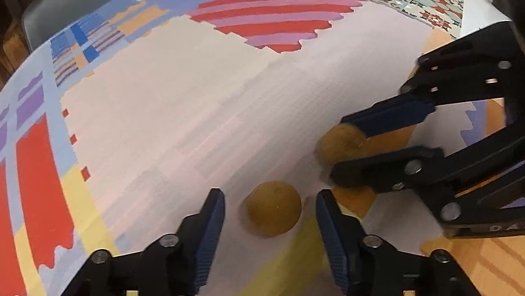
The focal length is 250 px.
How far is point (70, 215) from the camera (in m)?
0.127
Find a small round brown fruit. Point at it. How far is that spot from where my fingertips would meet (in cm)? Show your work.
Where the fingertips would meet: at (270, 197), depth ≈ 13.1 cm
Small round brown fruit: at (274, 206), depth ≈ 11.0 cm
Forward = object depth - fingertip depth = 11.0 - 13.1 = -2.1 cm
Right of the fingertips ≈ 0.2 cm
Down from the fingertips ≈ -0.1 cm
Straight-line distance = √(forward² + right² + down²) = √((-2.1)² + 0.2² + (-0.1)²) = 2.1 cm
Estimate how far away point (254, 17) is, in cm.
25.9
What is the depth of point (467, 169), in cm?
6.8
